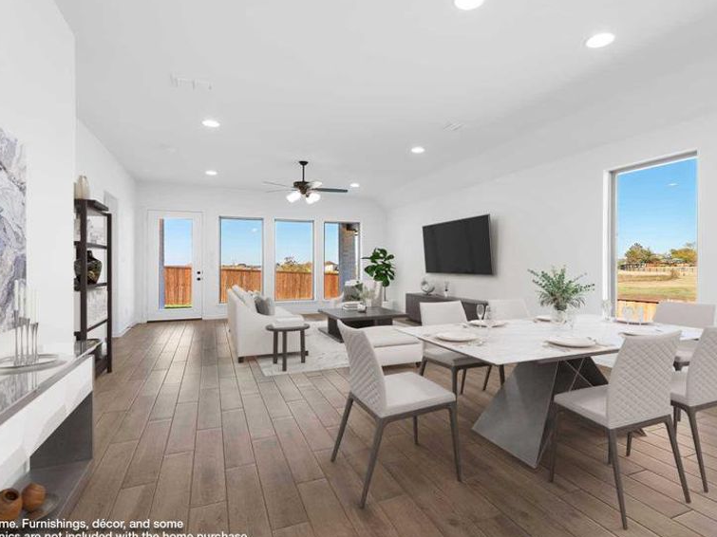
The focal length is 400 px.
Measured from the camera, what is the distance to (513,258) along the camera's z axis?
18.0 ft

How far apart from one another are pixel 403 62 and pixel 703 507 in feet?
10.8

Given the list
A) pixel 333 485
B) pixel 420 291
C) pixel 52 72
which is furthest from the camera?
pixel 420 291

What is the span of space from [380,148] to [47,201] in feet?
12.8

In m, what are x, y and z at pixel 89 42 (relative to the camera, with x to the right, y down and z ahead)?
(-1.86, -1.58, 2.94)

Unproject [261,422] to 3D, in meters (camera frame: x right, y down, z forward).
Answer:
(-0.68, 1.11, 2.89)

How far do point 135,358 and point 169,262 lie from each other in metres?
3.65

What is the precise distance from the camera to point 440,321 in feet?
10.3

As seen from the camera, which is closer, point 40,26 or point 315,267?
point 40,26

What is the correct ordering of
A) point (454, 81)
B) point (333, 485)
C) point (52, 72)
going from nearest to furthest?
point (333, 485) → point (52, 72) → point (454, 81)

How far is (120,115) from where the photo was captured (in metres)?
4.42

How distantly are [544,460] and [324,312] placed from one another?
383 centimetres

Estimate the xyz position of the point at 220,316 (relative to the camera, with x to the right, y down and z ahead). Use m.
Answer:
(-2.79, 0.99, 8.41)

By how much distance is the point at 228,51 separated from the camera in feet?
9.90

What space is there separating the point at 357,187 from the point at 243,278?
312 cm

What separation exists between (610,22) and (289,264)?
292 inches

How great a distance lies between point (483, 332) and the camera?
8.05ft

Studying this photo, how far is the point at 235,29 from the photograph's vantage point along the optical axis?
2.74 meters

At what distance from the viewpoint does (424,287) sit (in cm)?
748

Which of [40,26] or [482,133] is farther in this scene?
[482,133]

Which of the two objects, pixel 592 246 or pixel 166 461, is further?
pixel 592 246

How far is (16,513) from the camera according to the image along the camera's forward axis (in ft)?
5.36

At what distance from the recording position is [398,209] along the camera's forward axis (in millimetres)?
8943
